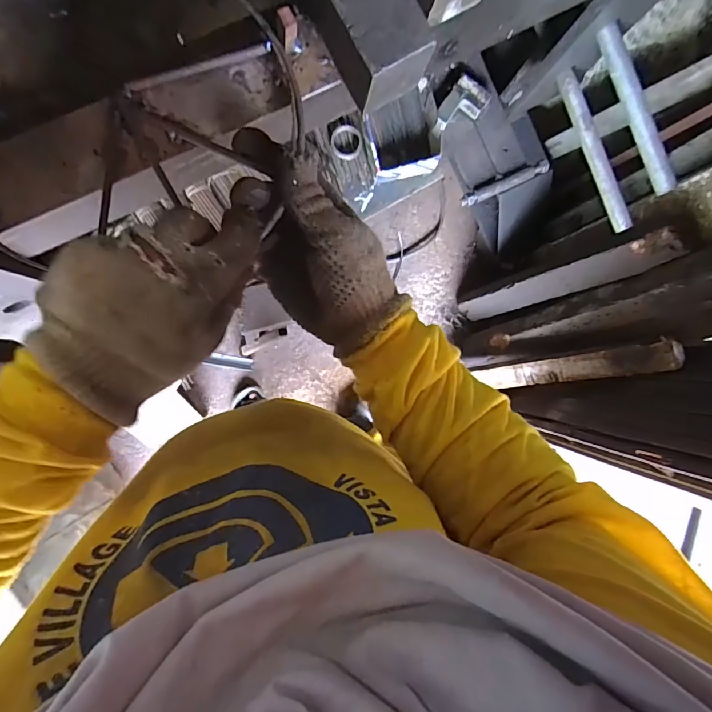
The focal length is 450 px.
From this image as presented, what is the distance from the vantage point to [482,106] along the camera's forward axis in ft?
3.000

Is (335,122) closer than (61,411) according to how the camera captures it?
No

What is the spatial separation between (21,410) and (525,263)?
4.319 ft

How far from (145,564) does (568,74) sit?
0.821 metres

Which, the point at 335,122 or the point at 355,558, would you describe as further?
the point at 335,122

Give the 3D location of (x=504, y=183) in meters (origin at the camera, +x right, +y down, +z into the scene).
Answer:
(0.303, -0.349, 0.927)

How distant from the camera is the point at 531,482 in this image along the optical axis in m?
0.298

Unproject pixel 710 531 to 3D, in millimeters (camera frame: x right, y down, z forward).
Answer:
(814, 404, 976)

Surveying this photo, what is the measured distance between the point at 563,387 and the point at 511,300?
0.246 meters

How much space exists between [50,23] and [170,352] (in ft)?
4.716

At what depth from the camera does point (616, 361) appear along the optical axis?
899 millimetres

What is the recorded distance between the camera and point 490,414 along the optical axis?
324mm

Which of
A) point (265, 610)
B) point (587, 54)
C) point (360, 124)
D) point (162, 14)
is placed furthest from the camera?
point (162, 14)

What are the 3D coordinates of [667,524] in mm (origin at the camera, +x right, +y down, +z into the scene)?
(787, 425, 1077)

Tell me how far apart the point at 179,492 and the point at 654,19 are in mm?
1124

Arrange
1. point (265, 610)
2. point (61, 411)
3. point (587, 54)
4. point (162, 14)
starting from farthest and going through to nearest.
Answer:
1. point (162, 14)
2. point (587, 54)
3. point (61, 411)
4. point (265, 610)

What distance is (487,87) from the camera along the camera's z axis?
0.934 metres

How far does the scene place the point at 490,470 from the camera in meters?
0.308

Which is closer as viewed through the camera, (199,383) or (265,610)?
(265,610)

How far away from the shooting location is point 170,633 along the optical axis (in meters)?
0.148

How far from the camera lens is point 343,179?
902 mm

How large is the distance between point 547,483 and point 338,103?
819 millimetres

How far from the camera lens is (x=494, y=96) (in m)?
0.921
